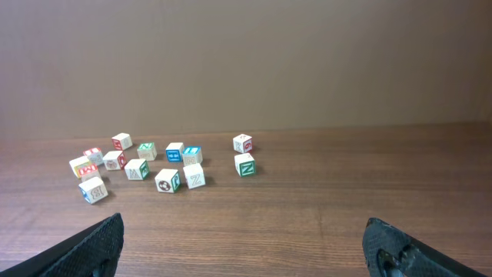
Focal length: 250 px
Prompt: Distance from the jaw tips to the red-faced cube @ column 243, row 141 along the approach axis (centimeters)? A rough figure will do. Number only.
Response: 40

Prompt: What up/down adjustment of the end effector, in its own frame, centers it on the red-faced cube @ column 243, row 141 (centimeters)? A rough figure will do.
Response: 15 down

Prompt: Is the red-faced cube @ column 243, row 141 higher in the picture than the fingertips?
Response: yes

